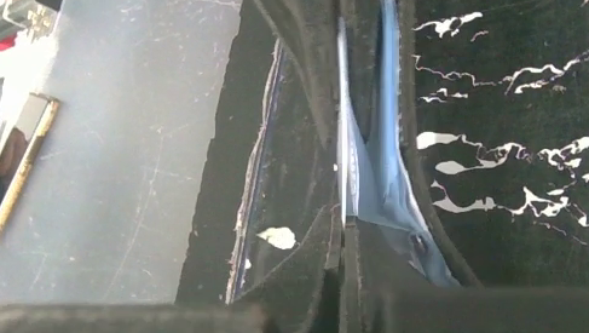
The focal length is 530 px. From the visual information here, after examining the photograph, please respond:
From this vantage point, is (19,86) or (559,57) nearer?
(559,57)

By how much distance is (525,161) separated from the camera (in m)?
0.22

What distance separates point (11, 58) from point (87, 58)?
31.9cm

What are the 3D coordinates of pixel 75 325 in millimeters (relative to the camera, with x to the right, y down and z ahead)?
(-15, 11, 39)

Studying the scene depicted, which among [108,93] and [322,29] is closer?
[322,29]

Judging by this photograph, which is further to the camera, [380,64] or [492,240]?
[492,240]

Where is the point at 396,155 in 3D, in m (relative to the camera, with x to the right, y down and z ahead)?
(0.028, -0.003, 0.139)

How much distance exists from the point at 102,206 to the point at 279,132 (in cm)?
20.5

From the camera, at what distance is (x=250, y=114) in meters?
0.36

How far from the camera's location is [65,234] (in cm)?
49.4

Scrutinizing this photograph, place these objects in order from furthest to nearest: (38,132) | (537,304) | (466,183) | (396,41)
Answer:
1. (38,132)
2. (466,183)
3. (396,41)
4. (537,304)

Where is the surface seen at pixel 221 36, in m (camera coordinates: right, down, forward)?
(-0.055, -0.101, 0.412)

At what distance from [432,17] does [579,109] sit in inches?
3.93

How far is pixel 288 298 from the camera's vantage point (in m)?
0.09

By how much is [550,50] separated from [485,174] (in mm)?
64

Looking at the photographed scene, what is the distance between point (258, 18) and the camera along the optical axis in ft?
1.26

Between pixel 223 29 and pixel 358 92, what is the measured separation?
0.970 feet

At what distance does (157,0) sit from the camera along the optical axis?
510 millimetres

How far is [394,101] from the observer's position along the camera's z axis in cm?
13.9

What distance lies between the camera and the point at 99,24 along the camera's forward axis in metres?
0.59

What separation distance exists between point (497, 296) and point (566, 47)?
0.22 meters

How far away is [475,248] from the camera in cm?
22.4

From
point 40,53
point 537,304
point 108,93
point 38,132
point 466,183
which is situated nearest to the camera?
point 537,304
